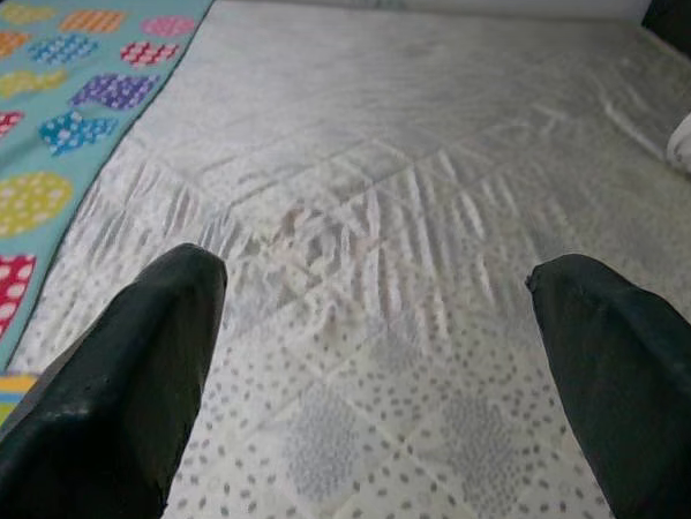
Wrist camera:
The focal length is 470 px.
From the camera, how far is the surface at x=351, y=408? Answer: Its depth is about 46.9 cm.
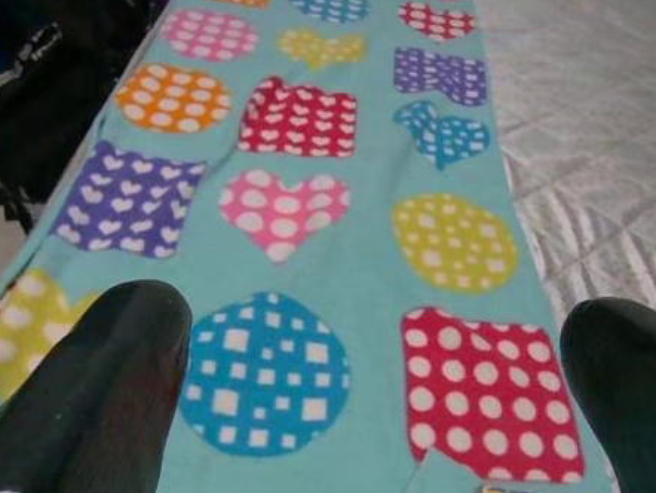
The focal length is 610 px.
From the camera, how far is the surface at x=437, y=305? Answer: Its depth is about 53.9 cm.
